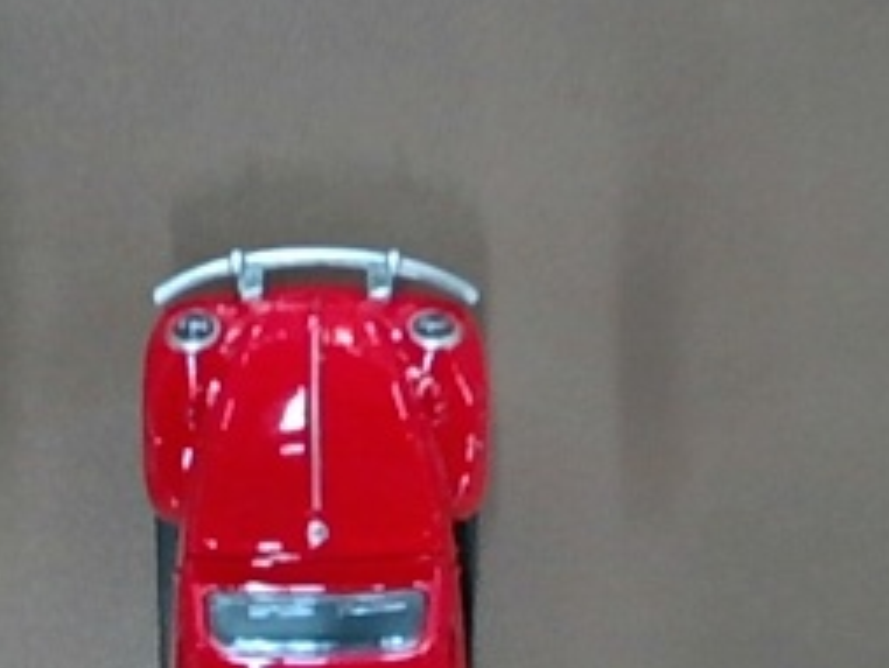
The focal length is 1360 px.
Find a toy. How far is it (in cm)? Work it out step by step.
Pixel: (316, 403)
Endpoints: (162, 650), (470, 650)
Apparent size = 470 − 162 = 308 px
Physical size ≈ 3.8 cm
Depth = focal length × physical size ÷ apparent size = 1360 × 3.8 ÷ 308 = 16.8 cm
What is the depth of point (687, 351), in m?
0.191
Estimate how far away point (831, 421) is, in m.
0.193
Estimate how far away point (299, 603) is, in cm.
15.9
